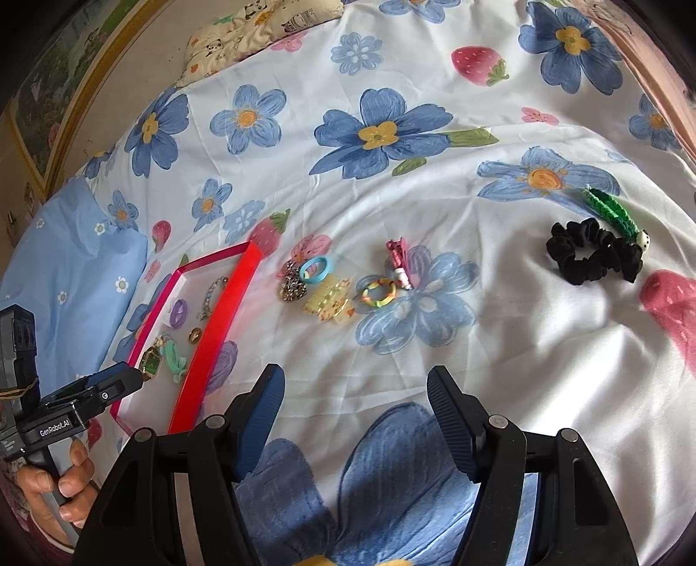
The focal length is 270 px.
The z-distance from the camera to the pink clip at pixel x=398, y=257 is 23.0 centimetres.
The z-distance from the camera to the surface at x=180, y=143 is 46.8 centimetres.
The z-distance from the camera to the surface at x=427, y=426 is 13.5 centimetres.
The z-distance from the camera to the surface at x=341, y=281 is 25.9 centimetres.
